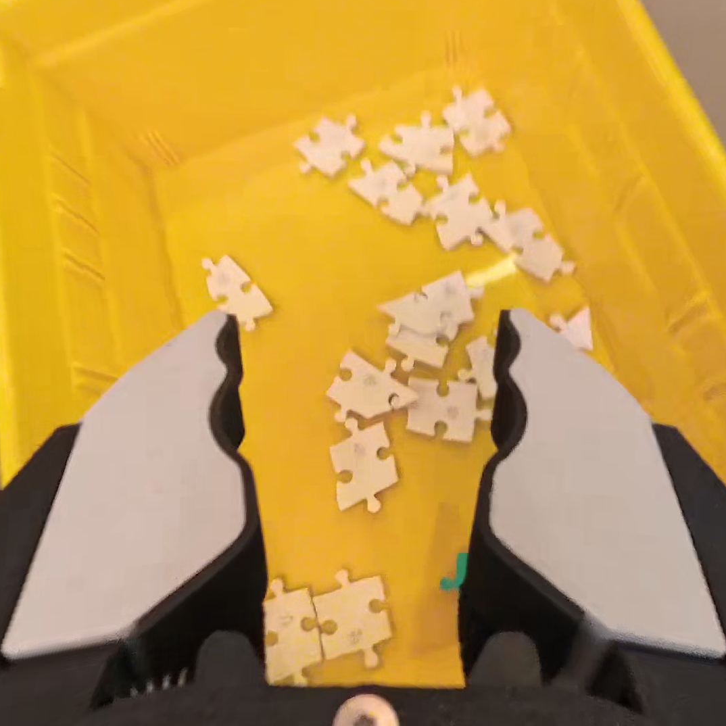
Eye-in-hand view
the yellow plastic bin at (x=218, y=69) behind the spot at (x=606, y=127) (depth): 69 mm
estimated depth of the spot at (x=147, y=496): 78 mm
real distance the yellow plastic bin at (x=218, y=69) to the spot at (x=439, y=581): 244 mm
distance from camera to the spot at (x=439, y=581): 221 mm
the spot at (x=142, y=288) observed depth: 246 mm
